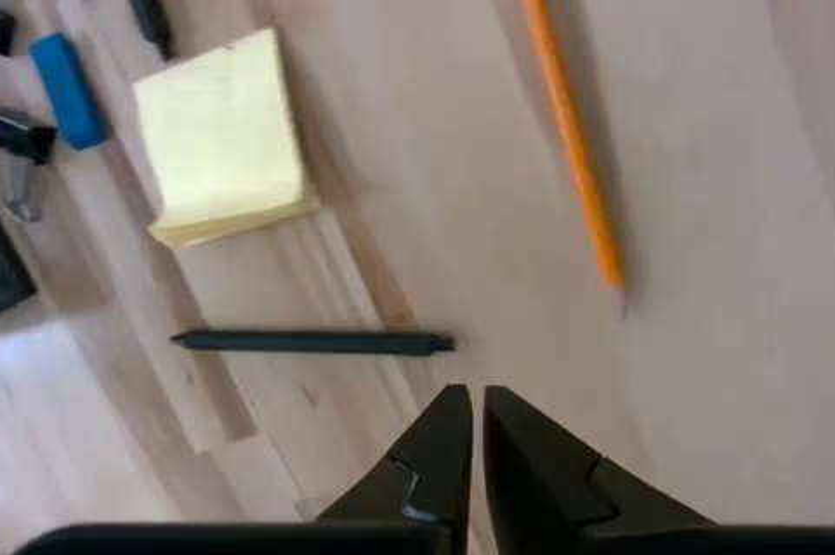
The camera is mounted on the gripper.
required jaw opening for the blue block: 0.8 inches.
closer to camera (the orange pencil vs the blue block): The orange pencil.
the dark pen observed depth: 10.2 inches.
